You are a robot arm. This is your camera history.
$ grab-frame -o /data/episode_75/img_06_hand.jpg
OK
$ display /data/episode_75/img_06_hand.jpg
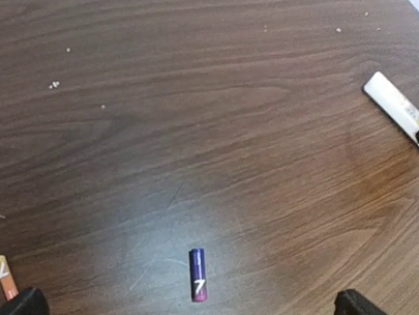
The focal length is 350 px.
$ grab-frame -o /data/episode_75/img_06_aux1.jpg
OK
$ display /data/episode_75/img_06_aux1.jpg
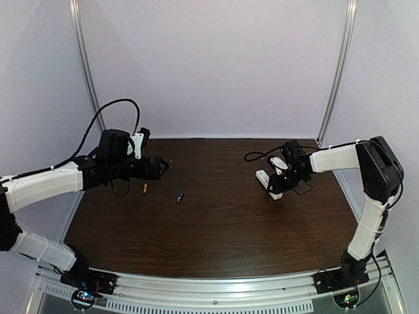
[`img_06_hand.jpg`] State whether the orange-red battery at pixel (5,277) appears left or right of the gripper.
left
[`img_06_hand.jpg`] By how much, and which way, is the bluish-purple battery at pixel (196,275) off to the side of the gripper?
0.6 centimeters to the right
